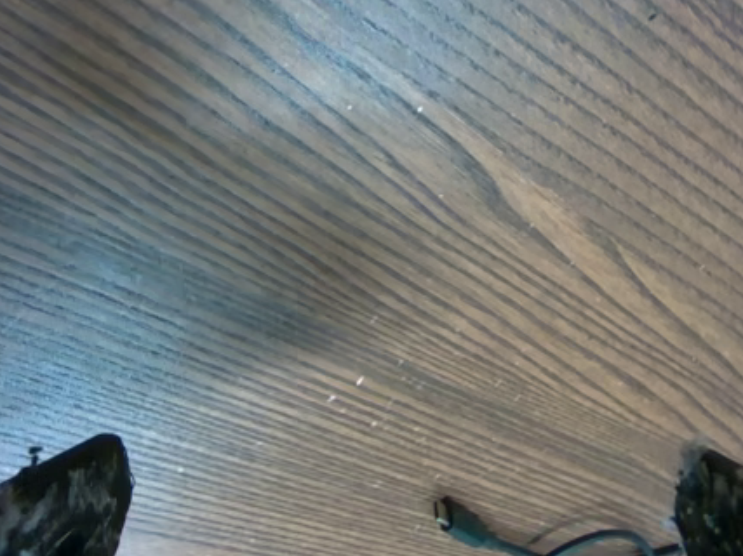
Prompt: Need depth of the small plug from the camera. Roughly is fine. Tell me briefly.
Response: About 9 in.

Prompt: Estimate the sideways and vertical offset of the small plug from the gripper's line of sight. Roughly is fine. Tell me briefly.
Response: Needs 1 in right and 5 in down to point at the small plug.

